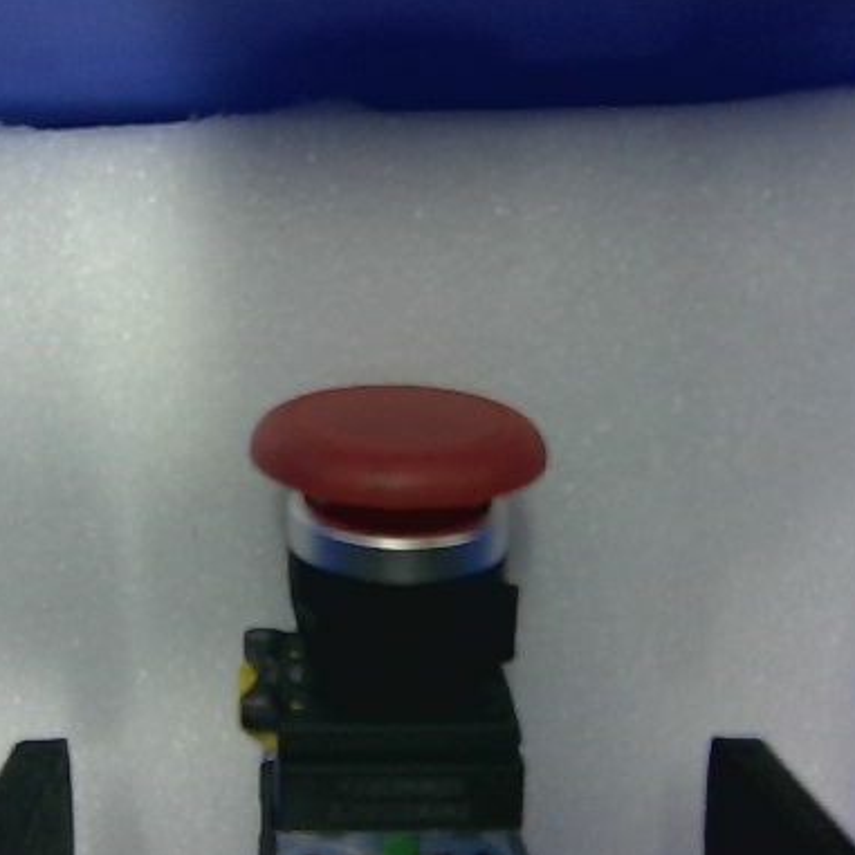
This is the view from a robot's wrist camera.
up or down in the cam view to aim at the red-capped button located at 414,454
up

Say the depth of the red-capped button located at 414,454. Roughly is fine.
around 12 cm

